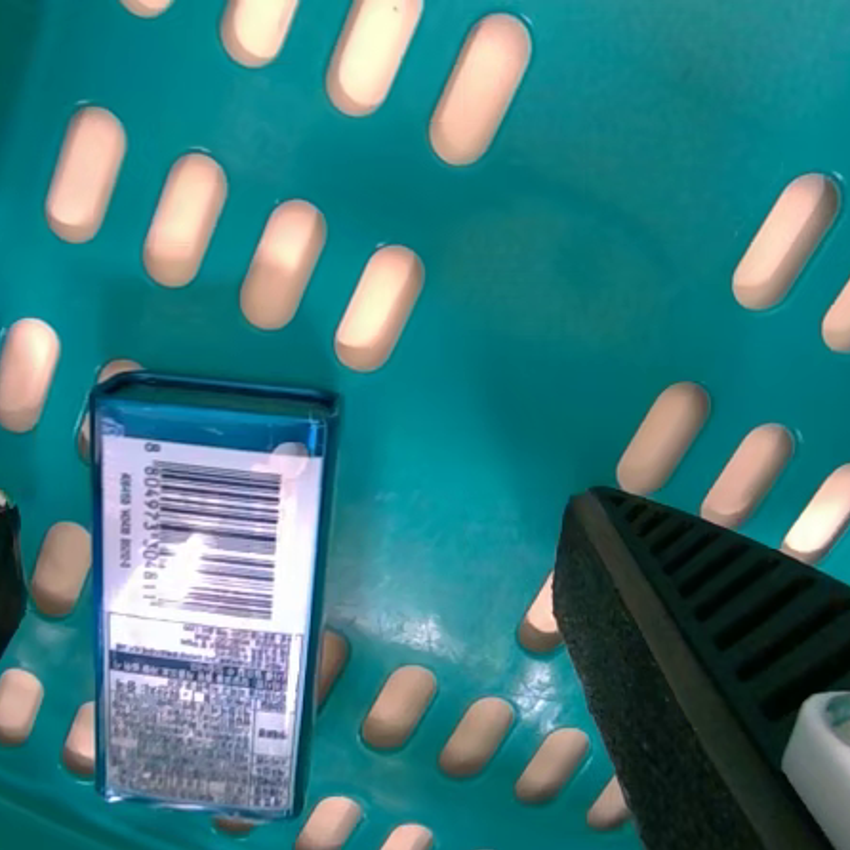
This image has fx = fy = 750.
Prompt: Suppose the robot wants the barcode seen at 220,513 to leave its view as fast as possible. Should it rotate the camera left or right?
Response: right

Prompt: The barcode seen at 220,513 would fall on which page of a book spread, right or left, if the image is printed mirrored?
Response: right

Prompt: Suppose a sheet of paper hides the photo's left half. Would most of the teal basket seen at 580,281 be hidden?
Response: no

